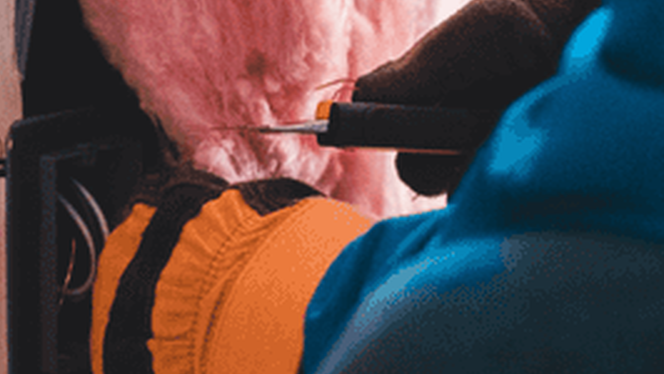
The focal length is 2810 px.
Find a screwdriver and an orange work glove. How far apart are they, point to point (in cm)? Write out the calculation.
Screwdriver: pixel (393, 128), depth ≈ 101.3 cm
Orange work glove: pixel (210, 317), depth ≈ 101.0 cm
Gap across the image ≈ 9.5 cm
Depth gap = 101.3 - 101.0 = 0.3 cm
Total distance = √(gap across the image² + depth gap²) = √(9.5² + 0.3²) = 9.5 cm
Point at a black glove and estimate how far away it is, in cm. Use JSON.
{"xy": [483, 63], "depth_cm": 100.0}
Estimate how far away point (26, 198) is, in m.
1.033
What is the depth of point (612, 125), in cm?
76.2
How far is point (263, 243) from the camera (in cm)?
101.0
